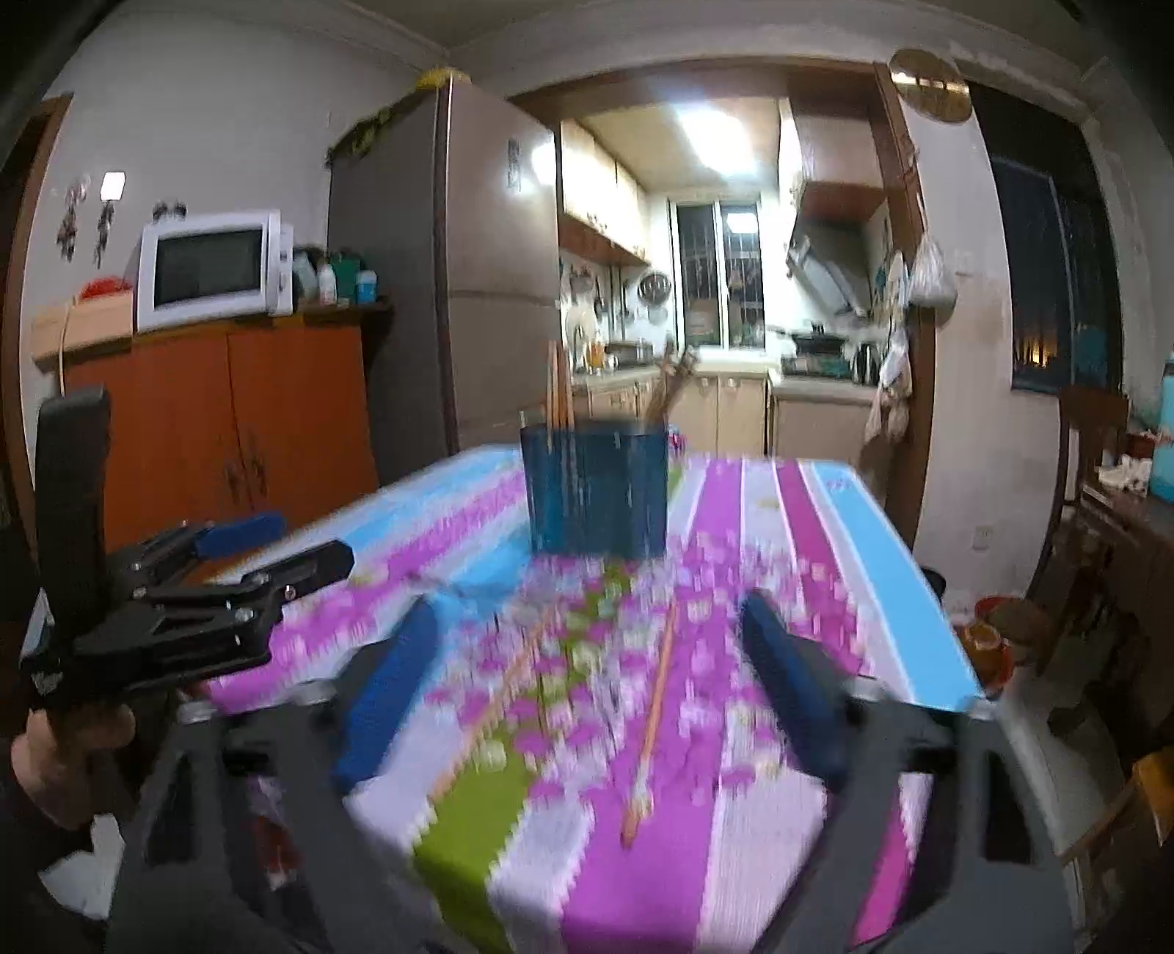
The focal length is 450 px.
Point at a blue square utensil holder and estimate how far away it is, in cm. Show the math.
Location: (599, 492)
Opposite edges: (526, 488), (667, 490)
Apparent size = sqrt((667 - 526)^2 + (490 - 488)^2) = 141 px
Physical size ≈ 14.0 cm
Distance = focal length * physical size / apparent size = 450 * 14.0 / 141 = 44.7 cm
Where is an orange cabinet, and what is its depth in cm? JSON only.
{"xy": [221, 441], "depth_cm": 71.7}
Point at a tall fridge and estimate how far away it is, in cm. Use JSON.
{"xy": [441, 294], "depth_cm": 101.5}
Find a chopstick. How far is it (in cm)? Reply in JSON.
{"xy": [654, 705], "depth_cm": 25.9}
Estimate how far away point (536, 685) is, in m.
0.28
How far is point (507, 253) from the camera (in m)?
1.18
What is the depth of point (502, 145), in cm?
105.0
